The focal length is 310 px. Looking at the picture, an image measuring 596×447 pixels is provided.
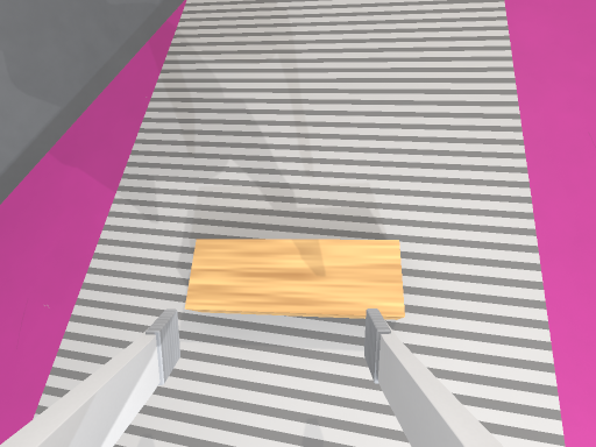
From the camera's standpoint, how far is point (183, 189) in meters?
0.272

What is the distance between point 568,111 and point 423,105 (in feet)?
0.370

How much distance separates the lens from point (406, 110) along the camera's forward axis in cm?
27.0

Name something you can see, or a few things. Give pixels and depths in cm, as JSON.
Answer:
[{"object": "block", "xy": [297, 277], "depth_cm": 20.2}]

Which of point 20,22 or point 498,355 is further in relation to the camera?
point 20,22

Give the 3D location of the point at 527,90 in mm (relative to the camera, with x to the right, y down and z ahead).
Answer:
(196, -114, 262)

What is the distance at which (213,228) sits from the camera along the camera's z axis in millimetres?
254

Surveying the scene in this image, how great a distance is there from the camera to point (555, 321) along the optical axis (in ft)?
0.652

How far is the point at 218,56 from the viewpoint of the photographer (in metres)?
0.325

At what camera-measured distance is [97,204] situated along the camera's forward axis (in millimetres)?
278

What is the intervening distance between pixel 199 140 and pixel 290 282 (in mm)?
170

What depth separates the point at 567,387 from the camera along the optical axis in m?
0.186

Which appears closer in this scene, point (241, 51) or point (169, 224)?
point (169, 224)

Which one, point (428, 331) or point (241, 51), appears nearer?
point (428, 331)

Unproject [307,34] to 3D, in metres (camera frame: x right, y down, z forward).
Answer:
(0.010, -0.196, 0.319)

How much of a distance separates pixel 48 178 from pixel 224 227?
0.626ft

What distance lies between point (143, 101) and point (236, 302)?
242mm

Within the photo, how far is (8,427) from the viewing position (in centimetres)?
22.0
